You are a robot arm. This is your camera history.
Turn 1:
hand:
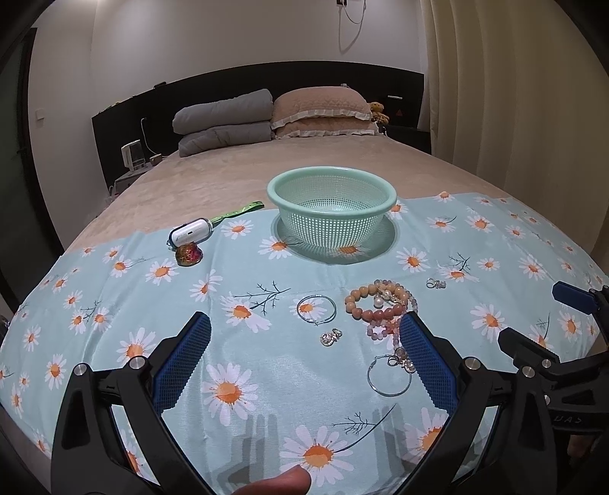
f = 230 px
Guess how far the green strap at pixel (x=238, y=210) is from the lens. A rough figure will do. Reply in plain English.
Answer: The camera is separated from the green strap at pixel (x=238, y=210) by 0.46 m.
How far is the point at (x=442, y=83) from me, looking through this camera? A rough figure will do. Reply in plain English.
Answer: The camera's distance to the point at (x=442, y=83) comes out to 1.13 m.
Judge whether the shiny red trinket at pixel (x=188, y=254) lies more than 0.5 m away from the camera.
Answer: nope
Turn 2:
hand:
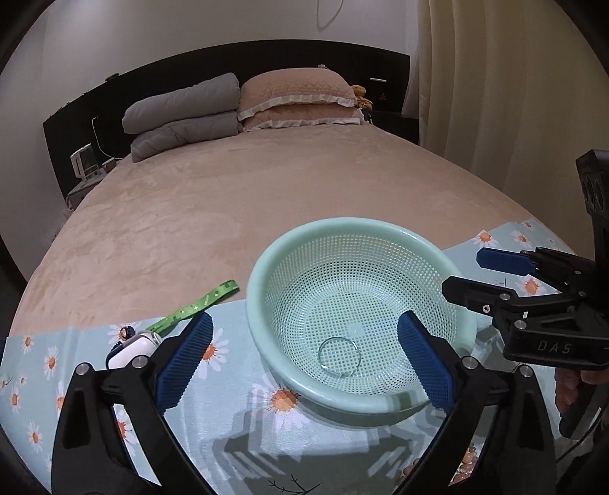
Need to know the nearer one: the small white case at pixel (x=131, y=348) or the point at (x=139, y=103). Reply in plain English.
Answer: The nearer to the camera, of the small white case at pixel (x=131, y=348) and the point at (x=139, y=103), is the small white case at pixel (x=131, y=348).
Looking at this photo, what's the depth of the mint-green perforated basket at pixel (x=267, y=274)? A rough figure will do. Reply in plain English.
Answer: The camera is separated from the mint-green perforated basket at pixel (x=267, y=274) by 0.21 m.
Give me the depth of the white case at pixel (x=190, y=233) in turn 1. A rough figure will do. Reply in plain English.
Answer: The distance from the camera to the white case at pixel (x=190, y=233) in turn 1 is 0.38 m.
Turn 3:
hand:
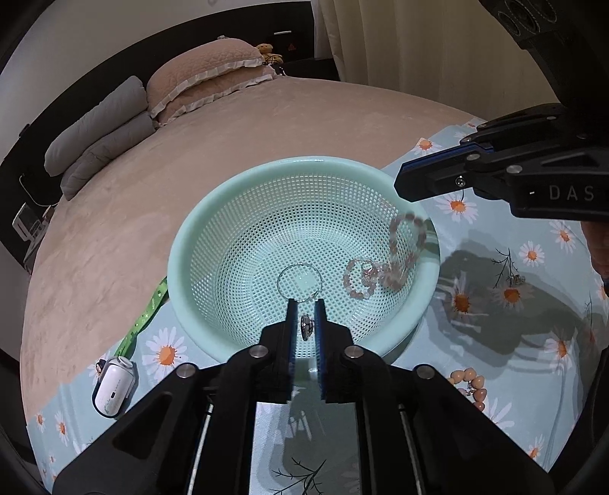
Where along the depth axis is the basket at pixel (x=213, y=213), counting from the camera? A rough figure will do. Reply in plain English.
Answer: Seen from the camera, the basket at pixel (x=213, y=213) lies at a depth of 0.21 m.
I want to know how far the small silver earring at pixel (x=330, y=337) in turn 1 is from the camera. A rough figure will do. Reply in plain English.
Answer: Looking through the camera, the small silver earring at pixel (x=330, y=337) in turn 1 is about 0.23 m away.
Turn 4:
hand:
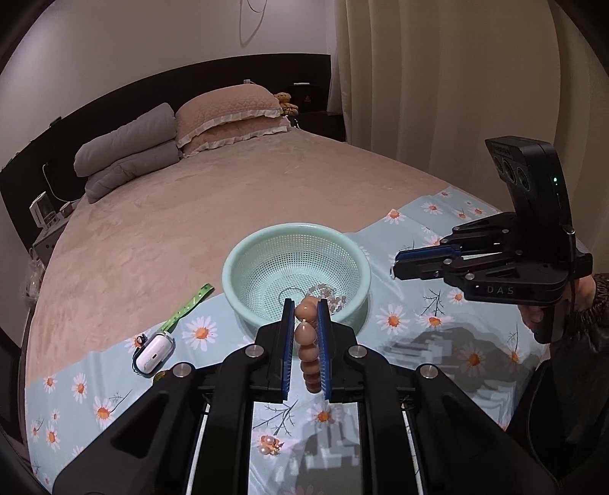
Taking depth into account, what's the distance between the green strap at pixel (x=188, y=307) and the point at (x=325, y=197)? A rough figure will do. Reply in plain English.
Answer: The Euclidean distance from the green strap at pixel (x=188, y=307) to the point at (x=325, y=197) measures 0.44 m.
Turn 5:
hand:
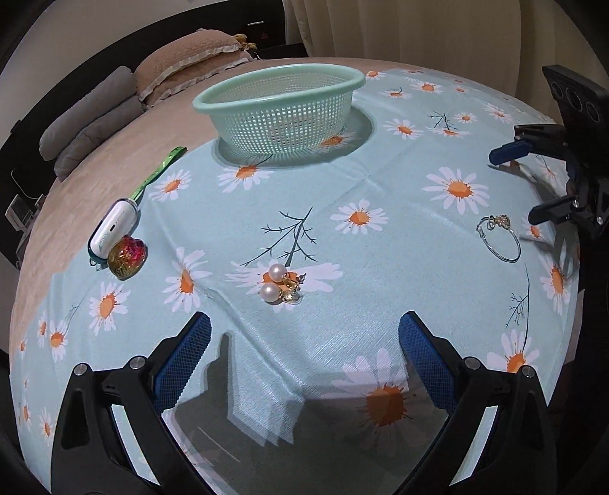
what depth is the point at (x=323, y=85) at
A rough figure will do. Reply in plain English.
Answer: From where the picture was taken, the point at (x=323, y=85) is about 0.29 m away.
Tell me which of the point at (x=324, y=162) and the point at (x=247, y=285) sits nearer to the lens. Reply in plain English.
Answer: Weighing the point at (x=324, y=162) against the point at (x=247, y=285) for camera distance, the nearer is the point at (x=247, y=285).
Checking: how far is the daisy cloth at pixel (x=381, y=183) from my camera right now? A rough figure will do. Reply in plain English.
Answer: In this image, the depth of the daisy cloth at pixel (x=381, y=183) is roughly 0.20 m.
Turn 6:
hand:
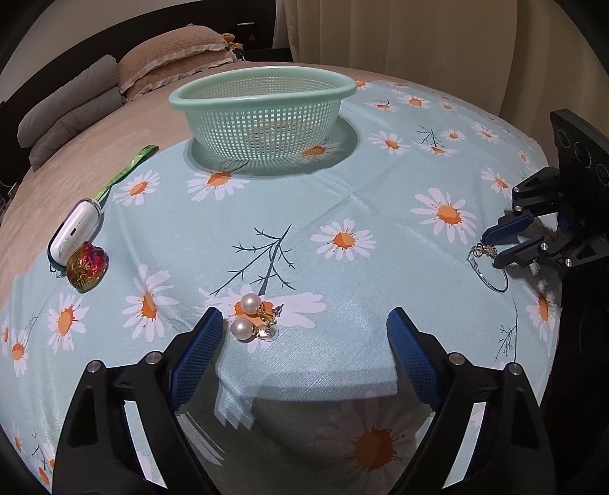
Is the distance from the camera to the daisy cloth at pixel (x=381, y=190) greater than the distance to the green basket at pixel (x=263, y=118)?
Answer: yep
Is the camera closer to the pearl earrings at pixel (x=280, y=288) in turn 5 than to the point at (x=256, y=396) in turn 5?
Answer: nope
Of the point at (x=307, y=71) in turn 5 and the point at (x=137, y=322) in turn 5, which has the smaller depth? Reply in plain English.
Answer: Of the point at (x=307, y=71) in turn 5 and the point at (x=137, y=322) in turn 5, the shallower in depth is the point at (x=137, y=322) in turn 5.
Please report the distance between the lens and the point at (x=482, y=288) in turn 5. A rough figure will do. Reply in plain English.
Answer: Measured from the camera, the point at (x=482, y=288) in turn 5 is 0.12 m away.
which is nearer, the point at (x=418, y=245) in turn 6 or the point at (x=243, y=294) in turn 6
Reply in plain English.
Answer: Of the two, the point at (x=418, y=245) in turn 6 and the point at (x=243, y=294) in turn 6, the one nearest the camera is the point at (x=243, y=294) in turn 6.
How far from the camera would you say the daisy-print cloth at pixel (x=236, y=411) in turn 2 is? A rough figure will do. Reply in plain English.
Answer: Looking through the camera, the daisy-print cloth at pixel (x=236, y=411) in turn 2 is about 0.17 m away.
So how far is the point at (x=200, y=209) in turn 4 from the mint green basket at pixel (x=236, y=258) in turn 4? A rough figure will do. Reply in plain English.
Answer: The straight-line distance between the point at (x=200, y=209) in turn 4 and the mint green basket at pixel (x=236, y=258) in turn 4 is 0.36 m.
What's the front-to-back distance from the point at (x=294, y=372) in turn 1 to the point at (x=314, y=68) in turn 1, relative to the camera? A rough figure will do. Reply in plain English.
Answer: The depth of the point at (x=314, y=68) in turn 1 exceeds that of the point at (x=294, y=372) in turn 1 by 1.21 m.
